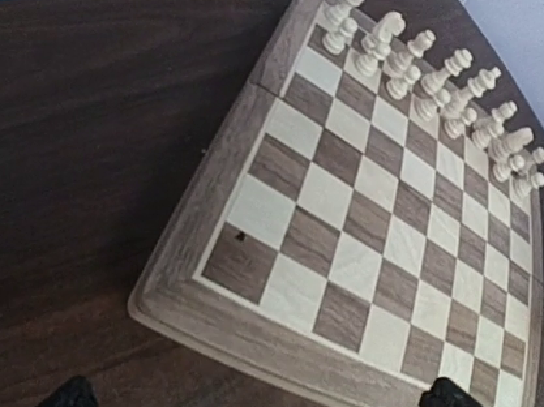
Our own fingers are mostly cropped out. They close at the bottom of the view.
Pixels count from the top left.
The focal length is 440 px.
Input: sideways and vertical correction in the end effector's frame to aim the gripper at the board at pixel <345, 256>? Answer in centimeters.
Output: right: 4.5, down: 4.6
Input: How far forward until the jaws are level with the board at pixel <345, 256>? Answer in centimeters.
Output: 12.9
